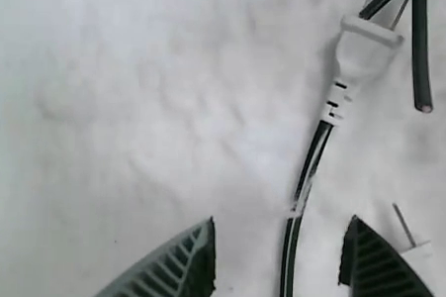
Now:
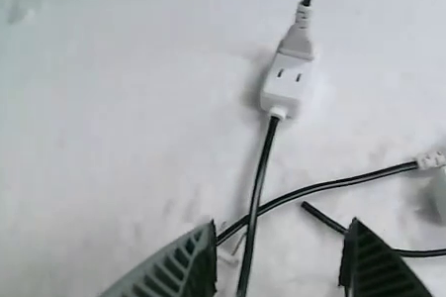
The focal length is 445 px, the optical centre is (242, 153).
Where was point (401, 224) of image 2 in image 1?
out of view
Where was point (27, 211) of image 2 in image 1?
out of view
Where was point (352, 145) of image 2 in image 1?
out of view
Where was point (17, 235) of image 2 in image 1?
[94, 29]
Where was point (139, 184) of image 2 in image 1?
out of view
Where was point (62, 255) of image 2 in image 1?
[153, 50]
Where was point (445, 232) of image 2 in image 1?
out of view
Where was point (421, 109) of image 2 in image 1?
out of view
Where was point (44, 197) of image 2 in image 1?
out of view
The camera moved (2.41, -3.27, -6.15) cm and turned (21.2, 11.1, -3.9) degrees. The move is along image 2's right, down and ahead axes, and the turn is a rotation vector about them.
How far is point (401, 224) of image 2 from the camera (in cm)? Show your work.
Match in image 1: out of view, so can't triangulate
Depth by eye: about 24.7 cm
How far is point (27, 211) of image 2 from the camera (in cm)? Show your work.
Match in image 1: out of view, so can't triangulate
Depth by eye: about 25.2 cm
